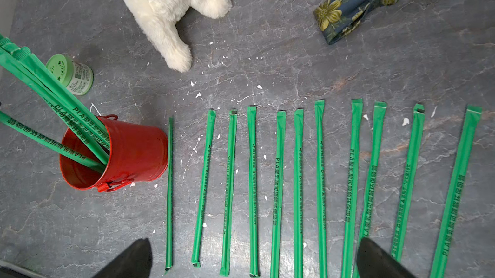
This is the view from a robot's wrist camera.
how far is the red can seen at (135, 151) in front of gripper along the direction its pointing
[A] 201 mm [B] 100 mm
A
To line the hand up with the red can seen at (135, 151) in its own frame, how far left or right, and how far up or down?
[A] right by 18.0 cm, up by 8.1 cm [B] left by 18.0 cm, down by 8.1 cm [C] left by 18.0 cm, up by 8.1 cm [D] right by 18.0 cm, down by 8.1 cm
B
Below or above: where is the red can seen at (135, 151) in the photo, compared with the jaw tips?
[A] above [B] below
A
